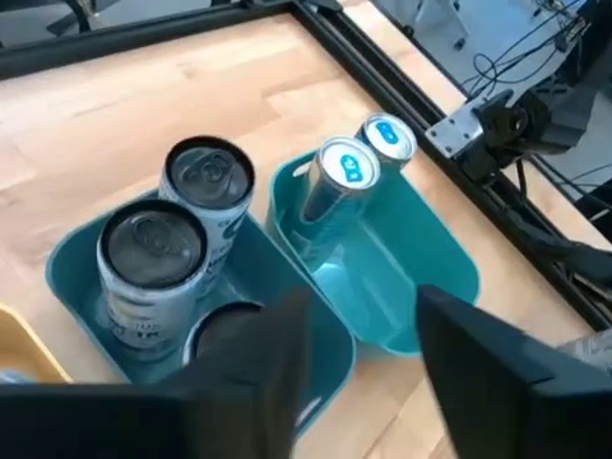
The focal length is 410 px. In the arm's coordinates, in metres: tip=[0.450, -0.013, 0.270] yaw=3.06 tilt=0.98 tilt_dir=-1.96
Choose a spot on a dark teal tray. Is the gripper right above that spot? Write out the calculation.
Dark teal tray: at (263, 270)
Going straight down, the gripper lands at: (196, 428)
Offset right in the image: about 0.028 m
Offset up in the image: about 0.117 m
Image right, in the arm's axes = (cos(yaw), sin(yaw)) = (cos(3.06), sin(3.06)) = (-0.997, 0.082)
Image up, in the arm's axes = (-sin(yaw), cos(yaw)) = (-0.082, -0.997)
Move = offset right * image right + offset up * image up = 0.028 * (-0.997, 0.082) + 0.117 * (-0.082, -0.997) = (-0.038, -0.114) m
New position = tip + move = (0.450, -0.013) + (-0.038, -0.114) = (0.412, -0.127) m
Distance to move = sqrt((-0.038)^2 + (-0.114)^2) = 0.120 m
Lined up (within 0.02 m)? 0.120 >= 0.02, so no
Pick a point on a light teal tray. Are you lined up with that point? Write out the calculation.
Light teal tray: at (404, 276)
Going straight down, the gripper lands at: (196, 428)
Offset right in the image: about 0.200 m
Offset up in the image: about 0.164 m
Image right, in the arm's axes = (cos(yaw), sin(yaw)) = (cos(3.06), sin(3.06)) = (-0.997, 0.082)
Image up, in the arm's axes = (-sin(yaw), cos(yaw)) = (-0.082, -0.997)
Move = offset right * image right + offset up * image up = 0.200 * (-0.997, 0.082) + 0.164 * (-0.082, -0.997) = (-0.213, -0.147) m
New position = tip + move = (0.450, -0.013) + (-0.213, -0.147) = (0.237, -0.160) m
Distance to move = sqrt((-0.213)^2 + (-0.147)^2) = 0.259 m
Lined up (within 0.02 m)? 0.259 >= 0.02, so no
